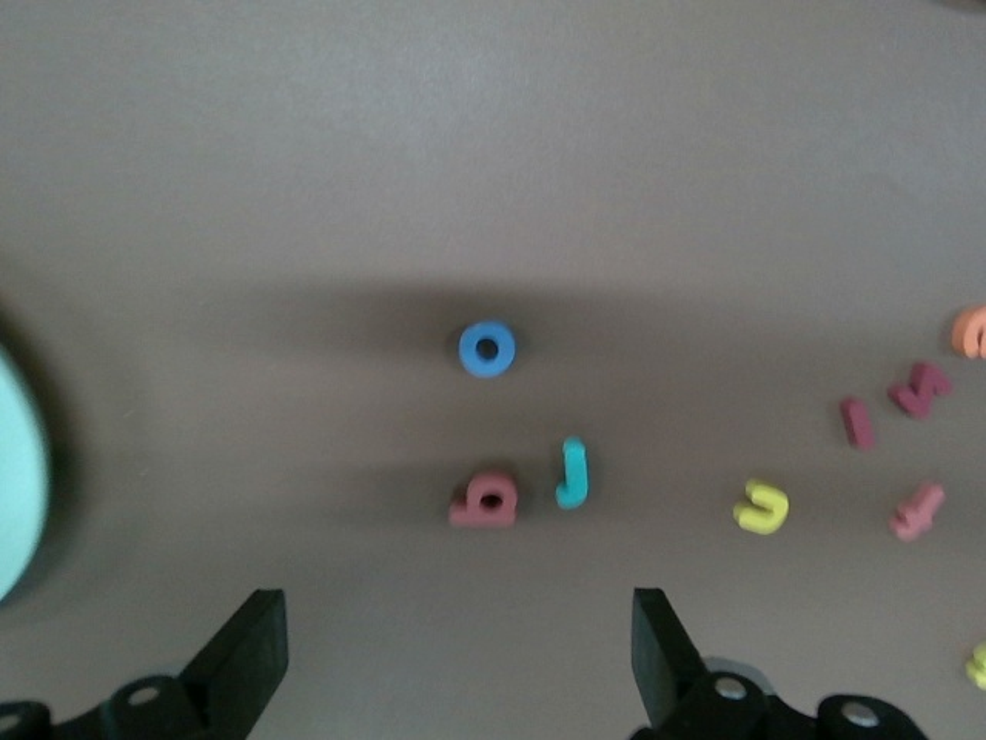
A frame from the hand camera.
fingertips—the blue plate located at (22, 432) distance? Approximately 20.2 cm
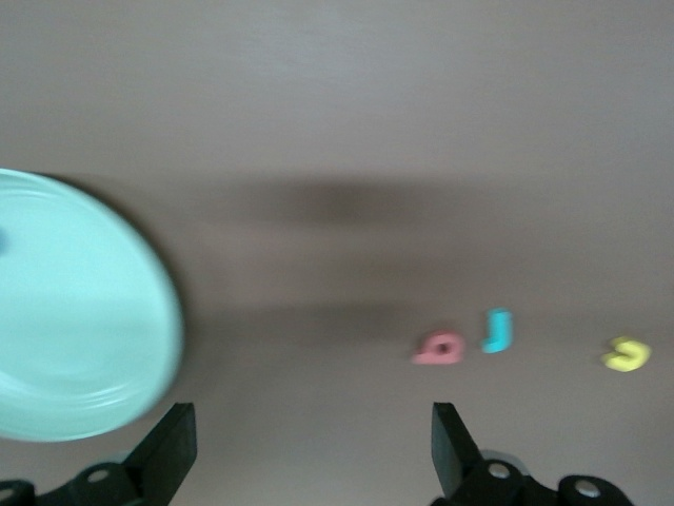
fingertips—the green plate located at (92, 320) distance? Approximately 21.1 cm
